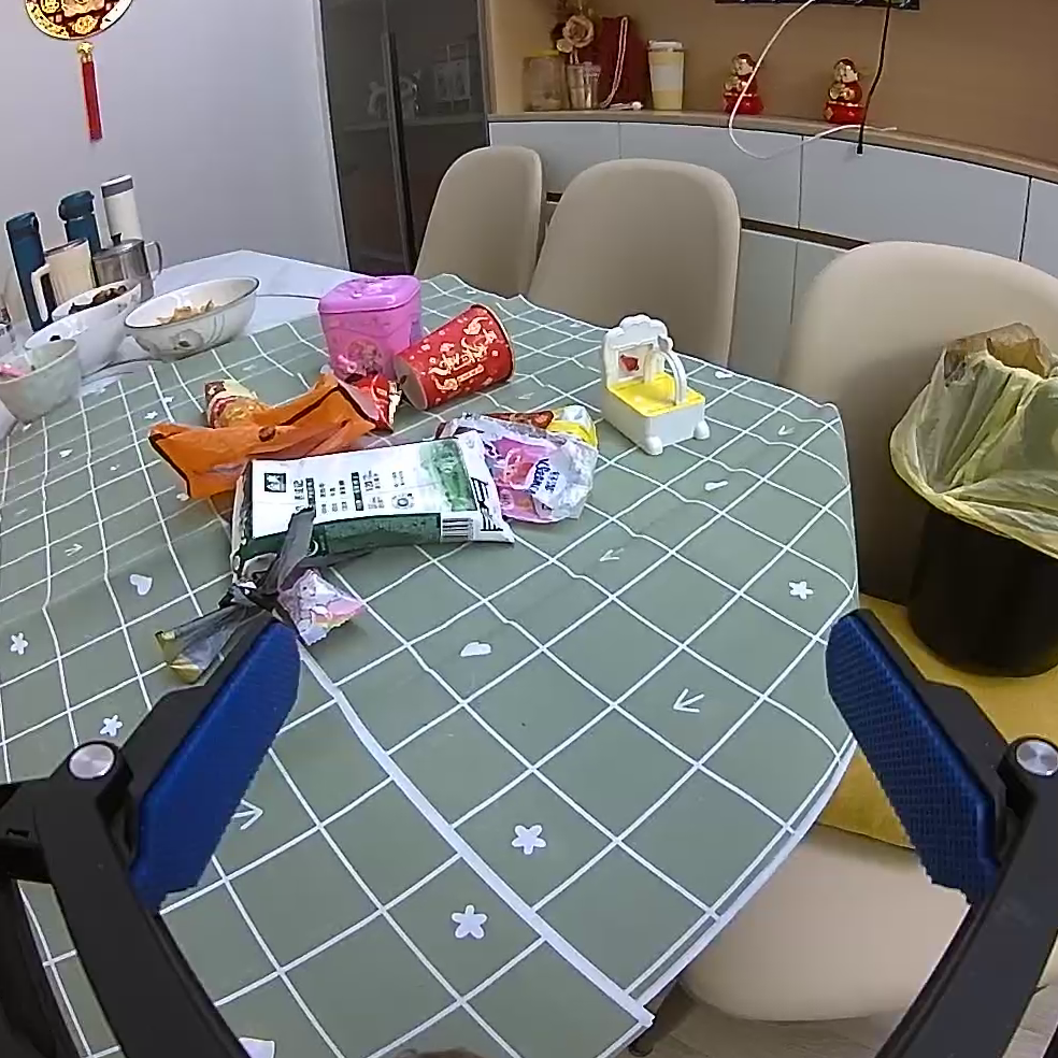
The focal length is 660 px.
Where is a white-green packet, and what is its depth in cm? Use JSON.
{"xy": [362, 503], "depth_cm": 37.3}
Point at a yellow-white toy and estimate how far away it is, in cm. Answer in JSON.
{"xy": [653, 390], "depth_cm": 49.2}
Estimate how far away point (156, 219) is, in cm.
173.9
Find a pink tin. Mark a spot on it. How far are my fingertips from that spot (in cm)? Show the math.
Where the fingertips would meet: pixel (558, 613), depth ≈ 13.1 cm
Pink tin: pixel (368, 315), depth ≈ 52.2 cm
Ahead = object depth - fingertip depth = 52.2 - 13.1 = 39.1 cm
Right of the fingertips ≈ -15.7 cm
Down from the fingertips ≈ -13.8 cm
Straight-line distance = √(ahead² + right² + down²) = √(39.1² + (-15.7)² + (-13.8)²) = 44.3 cm
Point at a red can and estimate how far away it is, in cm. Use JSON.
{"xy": [459, 358], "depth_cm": 52.4}
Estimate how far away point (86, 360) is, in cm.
65.1
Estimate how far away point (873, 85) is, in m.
1.11
